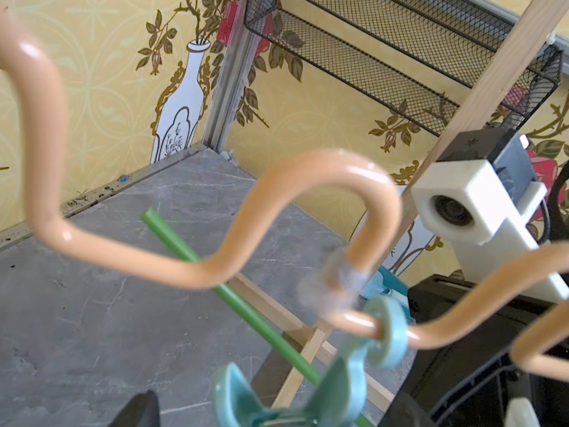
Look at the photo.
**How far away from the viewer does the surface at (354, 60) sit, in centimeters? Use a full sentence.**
In this image, the depth of the surface at (354, 60) is roughly 65 centimeters.

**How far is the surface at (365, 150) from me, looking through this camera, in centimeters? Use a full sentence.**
The estimated depth of the surface at (365, 150) from the camera is 71 centimeters.

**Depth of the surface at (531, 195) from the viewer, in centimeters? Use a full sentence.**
The surface at (531, 195) is at a depth of 16 centimeters.

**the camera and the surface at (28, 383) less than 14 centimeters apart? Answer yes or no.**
No

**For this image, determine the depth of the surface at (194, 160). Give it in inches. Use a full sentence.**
The surface at (194, 160) lies at roughly 28 inches from the camera.

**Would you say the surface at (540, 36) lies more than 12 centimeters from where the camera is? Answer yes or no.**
Yes

